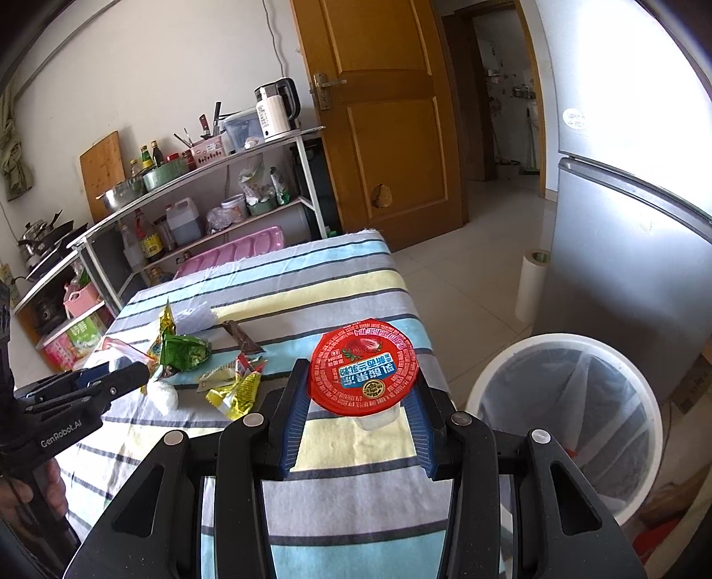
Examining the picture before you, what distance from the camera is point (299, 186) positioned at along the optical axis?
1347 millimetres

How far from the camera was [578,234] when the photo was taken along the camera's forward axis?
0.44 metres

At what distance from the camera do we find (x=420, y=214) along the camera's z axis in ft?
4.64

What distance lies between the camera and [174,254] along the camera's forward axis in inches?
45.36

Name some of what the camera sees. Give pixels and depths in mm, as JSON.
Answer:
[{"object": "red-lidded plastic yogurt cup", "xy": [362, 368], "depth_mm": 108}, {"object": "white lined trash bin", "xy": [565, 423], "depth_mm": 274}]

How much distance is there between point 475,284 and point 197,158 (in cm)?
133.7

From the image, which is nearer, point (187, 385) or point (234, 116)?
point (187, 385)

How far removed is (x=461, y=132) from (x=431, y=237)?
0.68 metres

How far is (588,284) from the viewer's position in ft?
1.49

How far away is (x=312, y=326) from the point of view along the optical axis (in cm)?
30.1

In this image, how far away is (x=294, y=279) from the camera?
399 millimetres

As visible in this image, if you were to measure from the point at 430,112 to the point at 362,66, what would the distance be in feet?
1.44

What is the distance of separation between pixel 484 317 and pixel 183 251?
144.6 centimetres

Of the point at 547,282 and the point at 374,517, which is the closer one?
the point at 374,517

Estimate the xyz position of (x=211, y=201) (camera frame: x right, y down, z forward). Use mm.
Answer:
(-761, -522, 1253)

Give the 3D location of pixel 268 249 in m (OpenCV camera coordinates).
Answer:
(-0.331, -0.193, 1.015)

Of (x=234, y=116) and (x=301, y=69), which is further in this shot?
(x=301, y=69)

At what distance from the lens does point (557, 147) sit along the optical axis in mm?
1517
